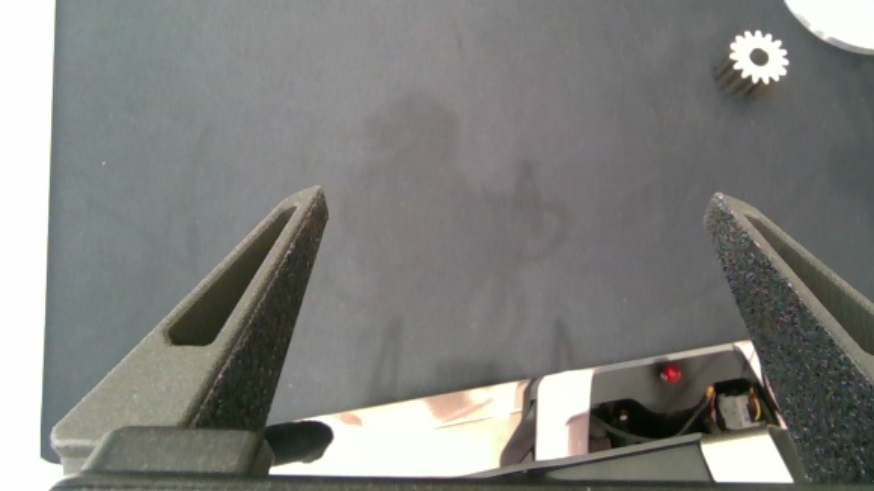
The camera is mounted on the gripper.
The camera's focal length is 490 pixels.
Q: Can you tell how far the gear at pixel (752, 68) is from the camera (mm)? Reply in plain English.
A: Roughly 343 mm.
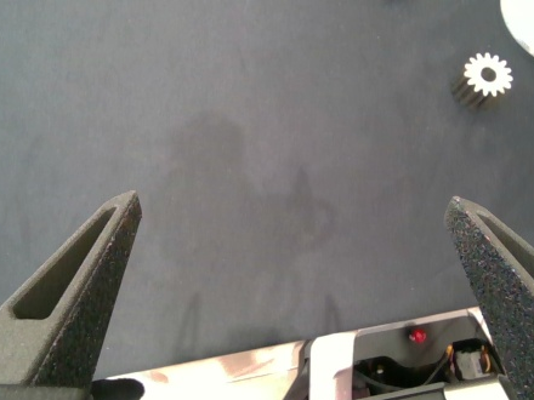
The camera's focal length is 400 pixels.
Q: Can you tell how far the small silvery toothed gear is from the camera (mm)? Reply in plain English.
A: Roughly 338 mm.
